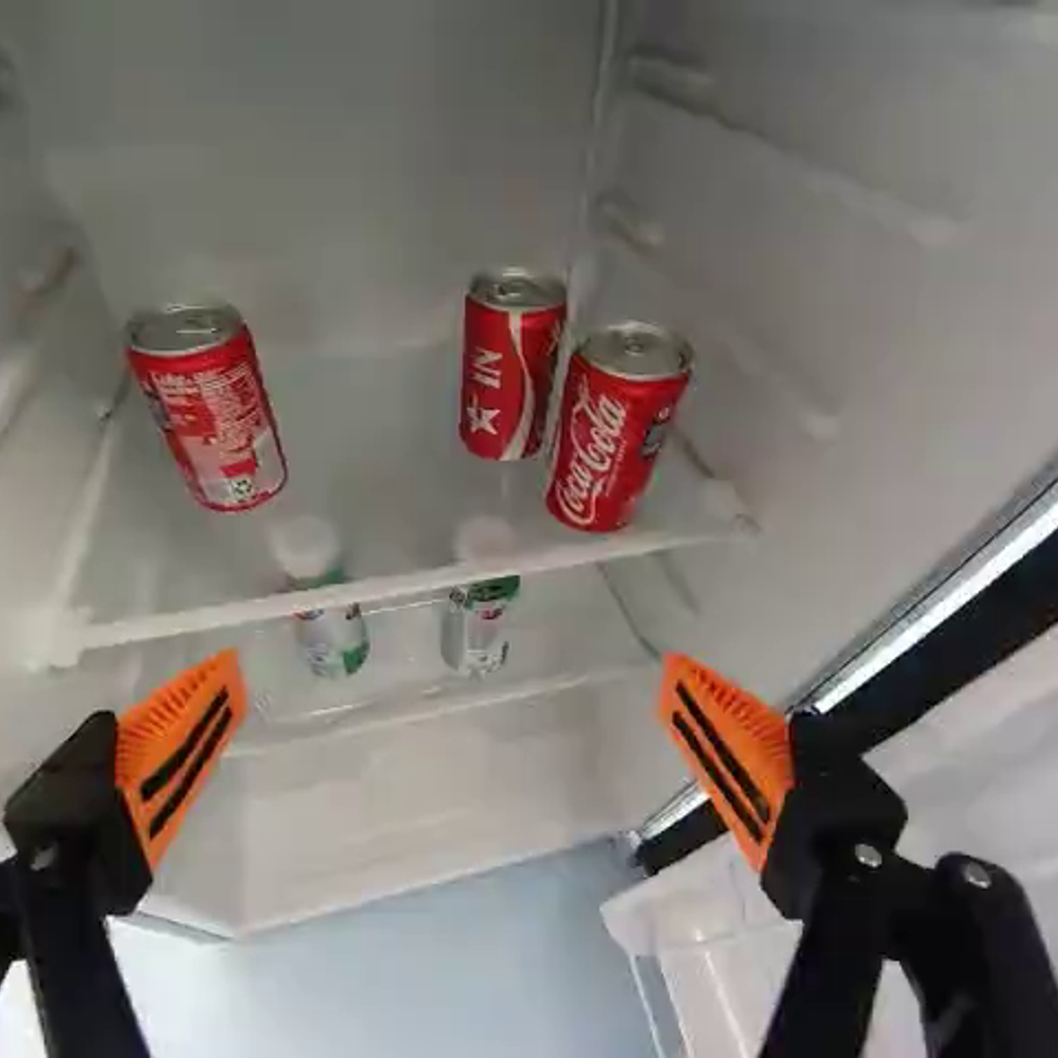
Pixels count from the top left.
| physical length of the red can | 11 cm |
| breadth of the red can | 5 cm |
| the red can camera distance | 26 cm |
